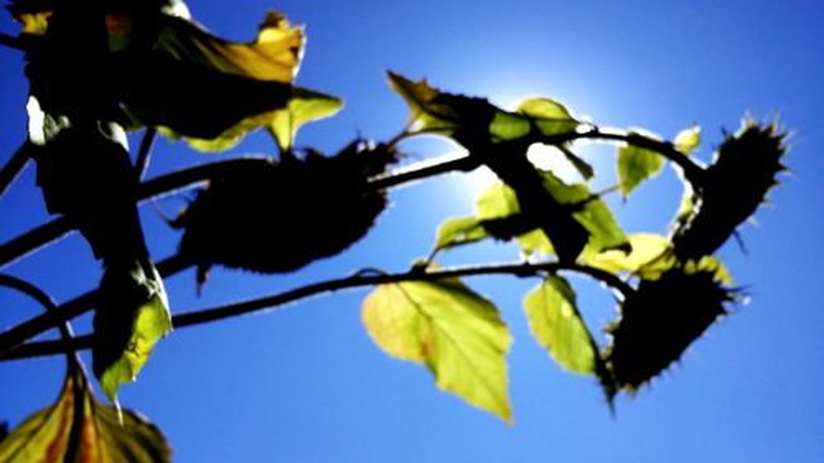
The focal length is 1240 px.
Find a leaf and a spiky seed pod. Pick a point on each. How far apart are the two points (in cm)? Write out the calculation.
Leaf: pixel (215, 83), depth ≈ 72.5 cm
Spiky seed pod: pixel (285, 211), depth ≈ 71.0 cm
Difference in the image plane ≈ 8.7 cm
Depth difference = 72.5 - 71.0 = 1.5 cm
Total distance = √(difference in the image plane² + depth difference²) = √(8.7² + 1.5²) = 8.8 cm
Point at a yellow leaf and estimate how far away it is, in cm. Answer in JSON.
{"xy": [445, 338], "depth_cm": 95.9}
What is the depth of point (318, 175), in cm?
73.3
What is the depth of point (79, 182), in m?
0.553
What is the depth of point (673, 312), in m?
0.846
